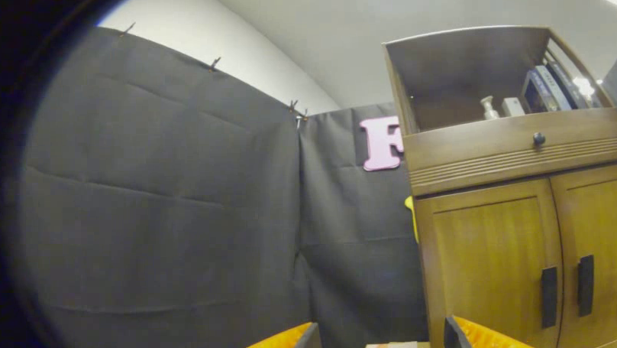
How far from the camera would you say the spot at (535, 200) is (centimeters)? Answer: approximately 33.8 centimeters
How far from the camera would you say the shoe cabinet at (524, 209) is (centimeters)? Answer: approximately 34.6 centimeters
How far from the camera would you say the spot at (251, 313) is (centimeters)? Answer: approximately 73.5 centimeters
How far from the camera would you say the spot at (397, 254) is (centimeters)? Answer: approximately 97.6 centimeters
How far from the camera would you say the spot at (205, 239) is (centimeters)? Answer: approximately 76.3 centimeters
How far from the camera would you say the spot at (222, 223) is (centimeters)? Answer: approximately 84.4 centimeters
